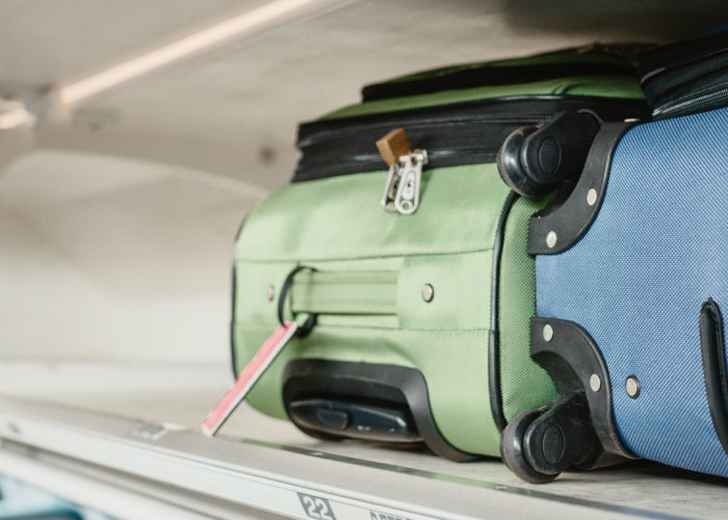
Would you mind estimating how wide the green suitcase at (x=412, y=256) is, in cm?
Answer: 33 centimetres
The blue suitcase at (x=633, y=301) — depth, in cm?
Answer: 120 centimetres
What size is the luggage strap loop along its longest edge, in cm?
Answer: 7 centimetres
